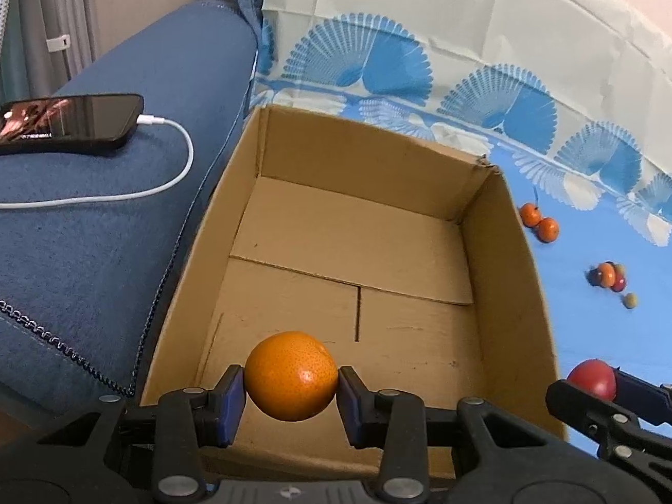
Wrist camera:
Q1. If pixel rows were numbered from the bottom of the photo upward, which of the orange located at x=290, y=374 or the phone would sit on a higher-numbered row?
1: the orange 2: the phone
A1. 2

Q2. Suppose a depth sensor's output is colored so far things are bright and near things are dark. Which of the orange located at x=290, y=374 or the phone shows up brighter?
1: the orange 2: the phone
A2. 2

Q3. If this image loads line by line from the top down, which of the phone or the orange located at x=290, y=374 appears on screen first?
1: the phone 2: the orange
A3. 1

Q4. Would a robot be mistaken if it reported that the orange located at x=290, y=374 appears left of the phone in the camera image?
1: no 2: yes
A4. 2

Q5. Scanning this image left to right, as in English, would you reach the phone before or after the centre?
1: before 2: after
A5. 1

